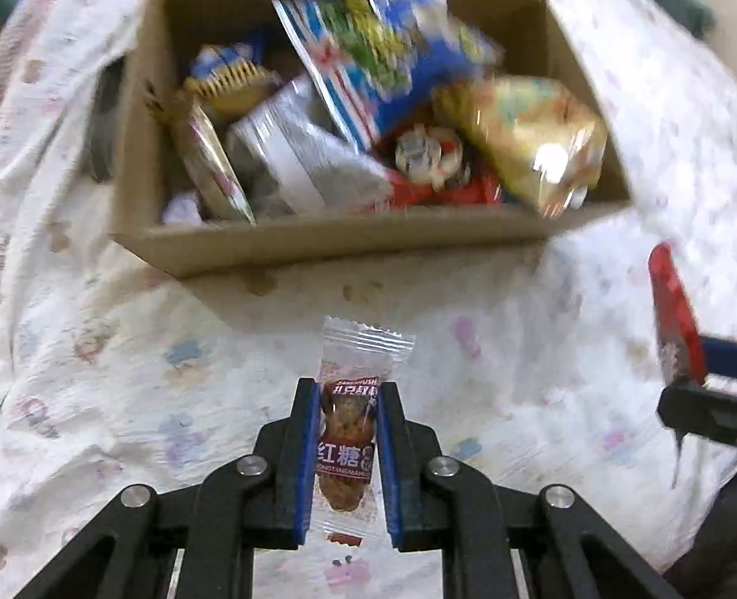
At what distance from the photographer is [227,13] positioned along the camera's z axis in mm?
196

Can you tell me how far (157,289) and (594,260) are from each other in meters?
0.32

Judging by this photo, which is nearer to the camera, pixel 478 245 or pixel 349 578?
pixel 349 578

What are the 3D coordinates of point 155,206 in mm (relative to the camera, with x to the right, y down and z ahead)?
(-109, -48, 172)

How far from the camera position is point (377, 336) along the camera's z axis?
130 mm

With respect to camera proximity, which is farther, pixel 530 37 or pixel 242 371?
pixel 530 37

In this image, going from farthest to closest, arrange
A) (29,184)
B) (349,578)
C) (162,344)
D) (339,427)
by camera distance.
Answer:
(29,184)
(162,344)
(349,578)
(339,427)

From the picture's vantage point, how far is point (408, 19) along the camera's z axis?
16.4 cm

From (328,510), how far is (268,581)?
9.6 centimetres

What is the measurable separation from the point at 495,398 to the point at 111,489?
0.761ft

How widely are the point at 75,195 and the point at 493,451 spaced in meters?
0.34

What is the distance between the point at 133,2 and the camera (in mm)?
283

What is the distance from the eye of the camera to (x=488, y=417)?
0.21 meters

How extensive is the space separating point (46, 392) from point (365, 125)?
0.798 feet

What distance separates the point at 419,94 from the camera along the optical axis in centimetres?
18.4

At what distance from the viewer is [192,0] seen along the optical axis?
173 mm

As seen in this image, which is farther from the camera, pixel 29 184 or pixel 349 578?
pixel 29 184

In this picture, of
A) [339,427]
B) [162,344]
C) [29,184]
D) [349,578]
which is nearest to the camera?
[339,427]

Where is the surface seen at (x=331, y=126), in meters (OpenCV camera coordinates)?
(-0.019, -0.091, 0.187)

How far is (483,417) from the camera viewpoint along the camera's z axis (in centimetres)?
21.3

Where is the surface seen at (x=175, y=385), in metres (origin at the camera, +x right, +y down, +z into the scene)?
(-0.103, 0.047, 0.184)

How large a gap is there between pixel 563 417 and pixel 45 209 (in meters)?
0.40

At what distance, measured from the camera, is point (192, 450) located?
174mm
